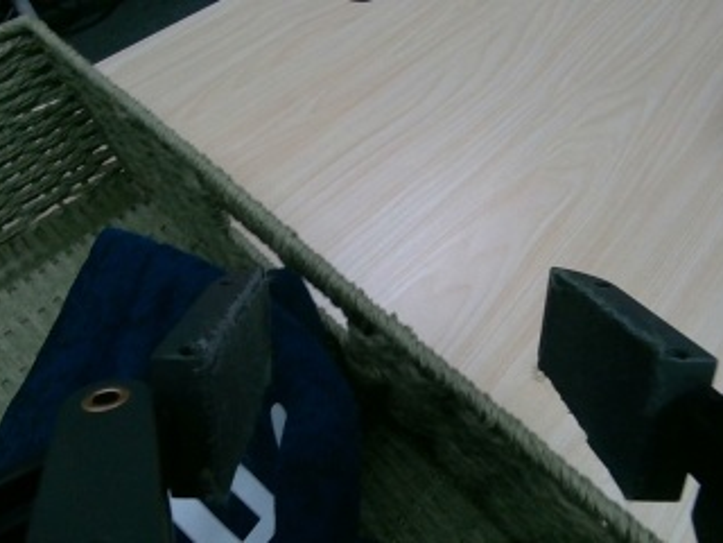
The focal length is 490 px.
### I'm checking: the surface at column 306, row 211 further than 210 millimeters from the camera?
Yes

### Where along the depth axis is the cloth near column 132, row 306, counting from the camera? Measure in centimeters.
18.0 centimeters

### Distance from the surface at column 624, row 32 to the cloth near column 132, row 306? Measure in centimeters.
48.0 centimeters

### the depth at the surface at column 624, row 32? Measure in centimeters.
44.5 centimeters

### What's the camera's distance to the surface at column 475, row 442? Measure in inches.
6.4 inches

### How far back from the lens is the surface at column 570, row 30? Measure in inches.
17.5 inches

